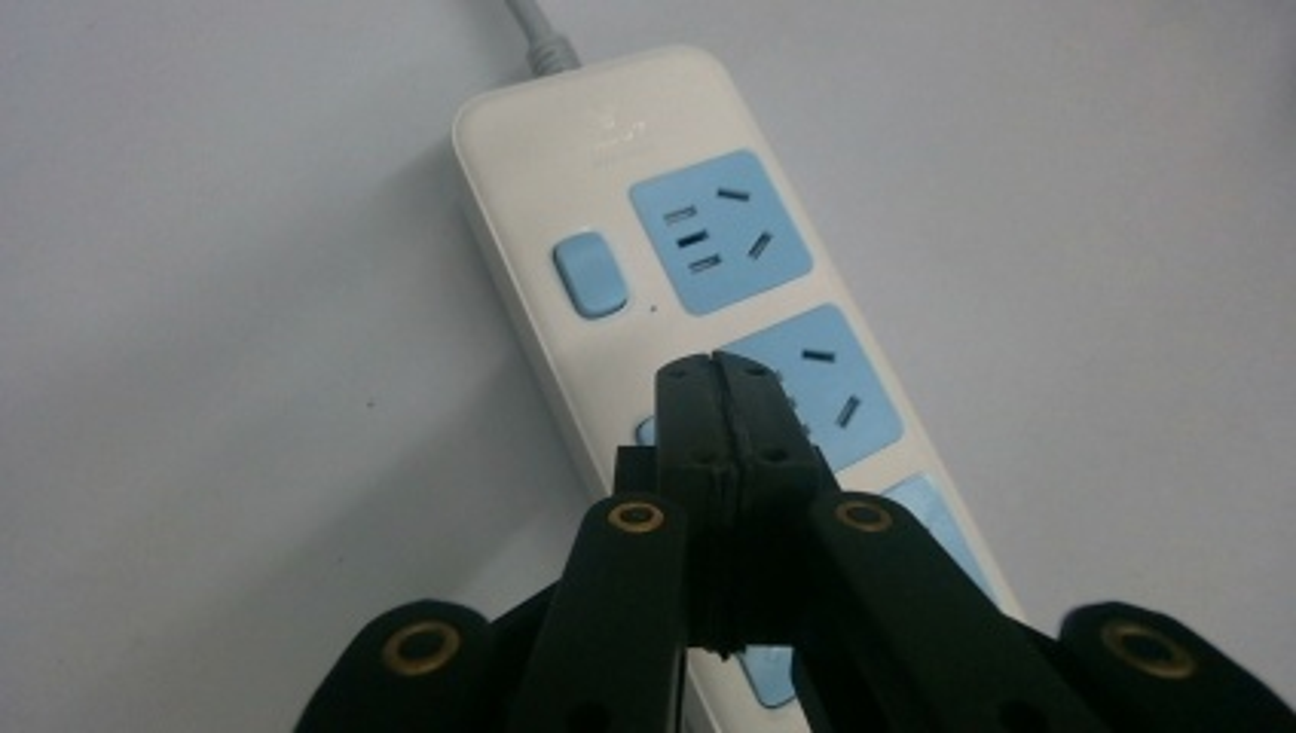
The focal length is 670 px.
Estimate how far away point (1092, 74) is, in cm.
23.2
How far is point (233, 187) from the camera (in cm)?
16.2
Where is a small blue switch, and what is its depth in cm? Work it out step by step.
Location: (582, 251)
Edge pixels: (573, 236), (607, 311)
Size in the image = √((607 - 573)² + (311 - 236)²) = 82 px
Real size ≈ 1.8 cm
Depth = focal length · real size / size in the image = 670 · 1.8 / 82 = 14.7 cm
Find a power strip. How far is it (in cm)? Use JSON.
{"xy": [655, 251], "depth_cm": 14.8}
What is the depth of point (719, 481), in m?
0.075
